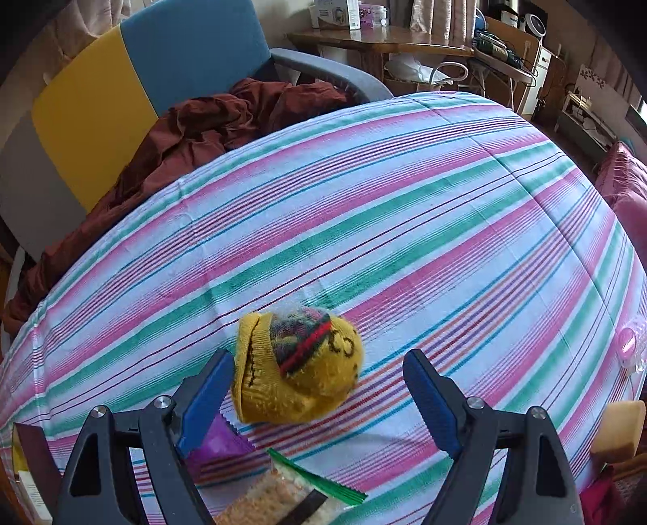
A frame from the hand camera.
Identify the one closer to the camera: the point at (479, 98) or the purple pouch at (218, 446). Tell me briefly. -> Should be the purple pouch at (218, 446).
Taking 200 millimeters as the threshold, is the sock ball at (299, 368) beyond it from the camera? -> nope
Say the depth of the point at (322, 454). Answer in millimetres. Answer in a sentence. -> I'd say 121 millimeters.
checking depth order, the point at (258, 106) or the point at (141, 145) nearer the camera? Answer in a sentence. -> I'd say the point at (141, 145).
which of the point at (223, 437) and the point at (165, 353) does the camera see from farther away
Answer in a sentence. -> The point at (165, 353) lies farther out.
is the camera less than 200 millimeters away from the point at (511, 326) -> yep
